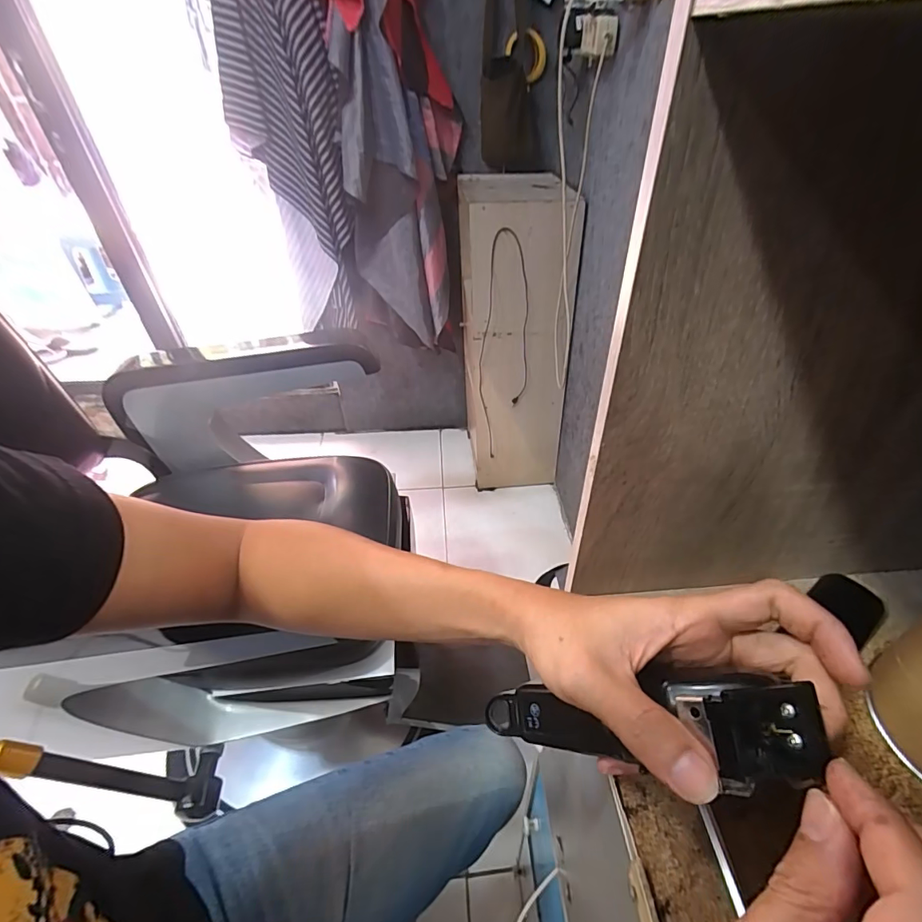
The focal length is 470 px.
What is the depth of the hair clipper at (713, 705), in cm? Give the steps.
Edge pixels: (488, 702), (830, 746)
True span: about 17.3 cm
Span in the image = sqrt((830 - 488)^2 + (746 - 702)^2) = 345 px
Depth = focal length * true span / span in the image = 470 * 17.3 / 345 = 23.6 cm
